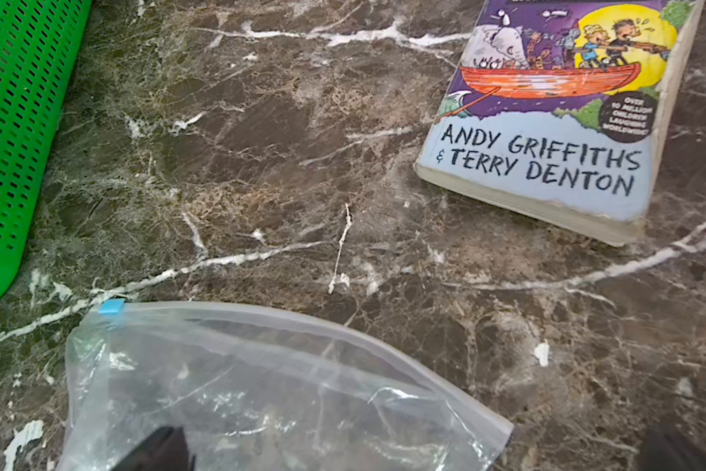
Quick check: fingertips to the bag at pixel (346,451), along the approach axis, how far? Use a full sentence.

To be level with the bag, the gripper must still advance 10.6 cm.

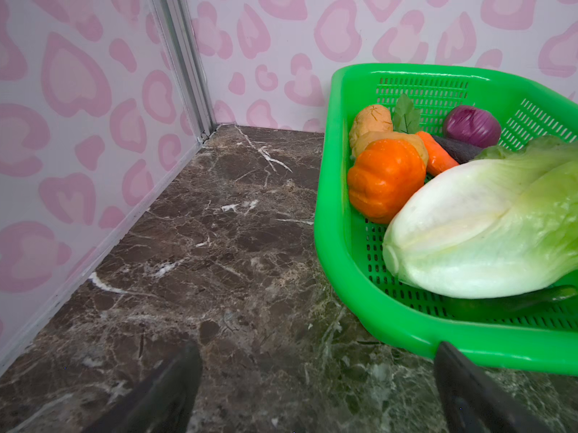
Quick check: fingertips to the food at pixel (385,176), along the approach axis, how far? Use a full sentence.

To be level with the food at pixel (385,176), the gripper must still advance 15.1 cm.

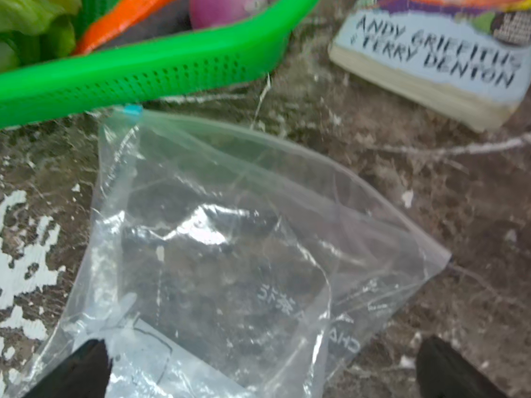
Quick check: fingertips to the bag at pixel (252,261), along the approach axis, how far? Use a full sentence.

To be level with the bag, the gripper must still advance 12.2 cm.

